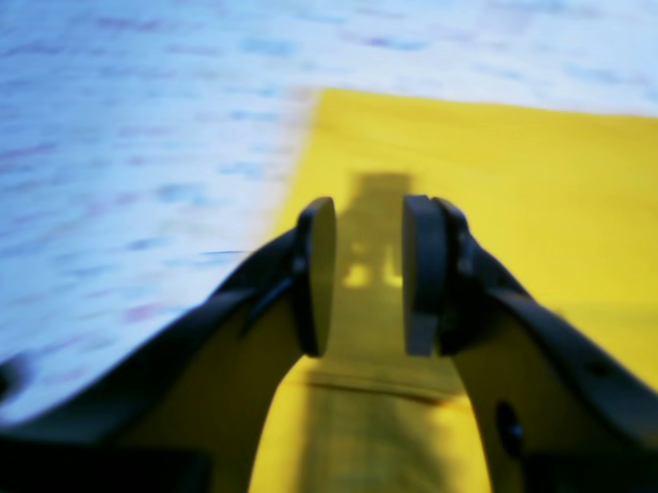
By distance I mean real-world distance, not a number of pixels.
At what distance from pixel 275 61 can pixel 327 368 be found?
201 mm

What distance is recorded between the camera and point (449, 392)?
0.617ft

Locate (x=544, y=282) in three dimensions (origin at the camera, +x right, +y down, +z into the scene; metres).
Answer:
(0.112, 0.019, 0.180)

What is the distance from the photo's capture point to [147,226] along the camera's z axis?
26.8cm

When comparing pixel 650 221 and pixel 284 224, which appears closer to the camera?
pixel 650 221

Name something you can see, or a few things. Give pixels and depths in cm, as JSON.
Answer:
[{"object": "T-shirt", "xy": [583, 205], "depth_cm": 17.7}]

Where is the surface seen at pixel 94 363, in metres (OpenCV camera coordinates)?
(-0.151, 0.077, 0.263)

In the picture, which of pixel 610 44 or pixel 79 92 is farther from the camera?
pixel 79 92

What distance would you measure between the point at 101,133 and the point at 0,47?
0.491 feet

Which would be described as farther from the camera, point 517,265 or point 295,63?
point 295,63

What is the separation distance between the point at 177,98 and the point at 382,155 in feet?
0.513

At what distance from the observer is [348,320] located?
21.1cm

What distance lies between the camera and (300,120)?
244mm

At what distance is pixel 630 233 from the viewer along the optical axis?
16.8 centimetres

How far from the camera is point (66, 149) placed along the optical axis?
303 mm

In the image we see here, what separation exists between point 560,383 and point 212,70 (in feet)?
0.937

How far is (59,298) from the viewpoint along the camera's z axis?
0.922 ft

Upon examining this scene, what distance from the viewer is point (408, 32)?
22.8 centimetres
